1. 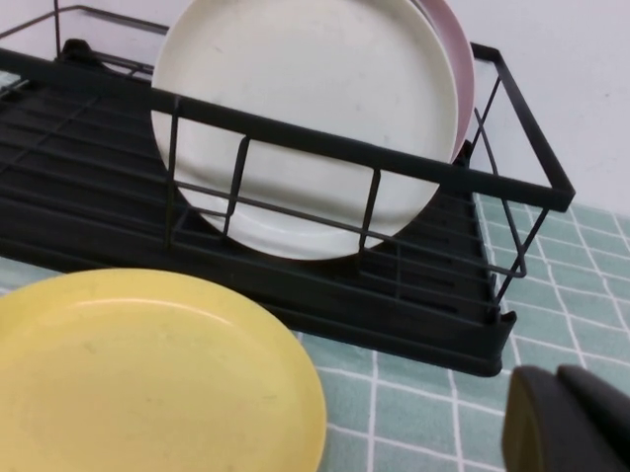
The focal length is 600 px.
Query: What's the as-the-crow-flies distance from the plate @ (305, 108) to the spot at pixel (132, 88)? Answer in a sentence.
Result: The 3D distance between the plate @ (305, 108) and the spot at pixel (132, 88) comes to 12.0 centimeters.
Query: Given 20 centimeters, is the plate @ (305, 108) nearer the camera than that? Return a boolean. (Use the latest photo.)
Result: False
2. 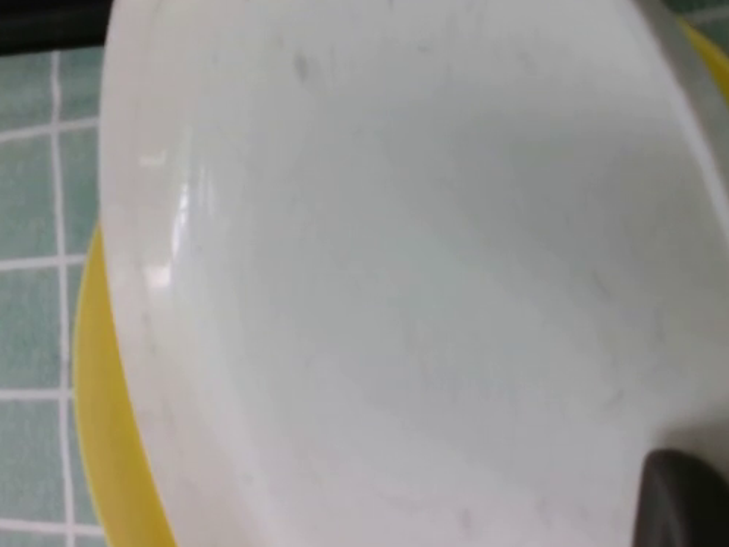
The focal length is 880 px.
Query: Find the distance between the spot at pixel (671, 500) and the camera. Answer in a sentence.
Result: Looking through the camera, the spot at pixel (671, 500) is about 9.9 centimeters away.
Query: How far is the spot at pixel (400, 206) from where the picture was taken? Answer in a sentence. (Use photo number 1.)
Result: The camera depth at the spot at pixel (400, 206) is 40.1 centimeters.
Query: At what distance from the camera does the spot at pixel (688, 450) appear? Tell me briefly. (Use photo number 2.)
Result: The spot at pixel (688, 450) sits 11.4 centimeters from the camera.
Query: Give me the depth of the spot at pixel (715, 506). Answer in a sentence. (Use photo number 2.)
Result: Measured from the camera, the spot at pixel (715, 506) is 9.6 centimeters away.
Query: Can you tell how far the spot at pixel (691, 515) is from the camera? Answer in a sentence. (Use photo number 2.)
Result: By my estimate, the spot at pixel (691, 515) is 9.4 centimeters from the camera.
